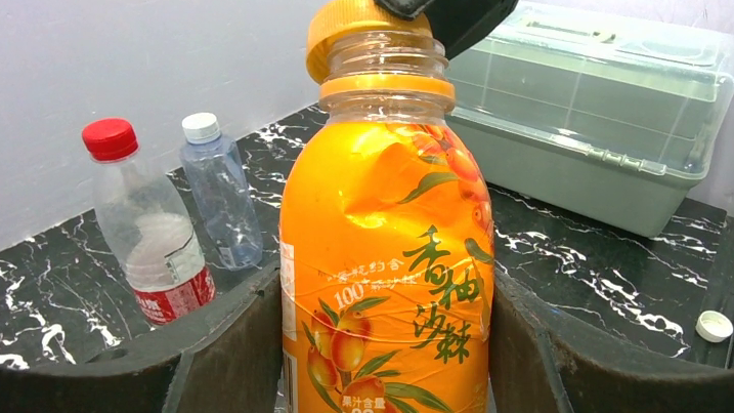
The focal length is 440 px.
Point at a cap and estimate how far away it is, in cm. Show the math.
Pixel: (109, 133)
Endpoints: (86, 147), (133, 131)
Size in the image = sqrt((133 - 86)^2 + (147 - 131)^2) = 50 px
Actual size ≈ 3.2 cm
Distance = focal length * actual size / size in the image = 440 * 3.2 / 50 = 28.2 cm
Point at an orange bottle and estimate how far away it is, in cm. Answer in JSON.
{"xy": [386, 225], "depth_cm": 10.3}
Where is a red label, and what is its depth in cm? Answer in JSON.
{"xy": [169, 304], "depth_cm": 38.1}
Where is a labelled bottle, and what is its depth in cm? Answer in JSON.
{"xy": [142, 215], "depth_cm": 33.4}
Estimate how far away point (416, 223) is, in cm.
10.6
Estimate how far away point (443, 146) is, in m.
0.112
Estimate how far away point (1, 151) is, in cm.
50.5
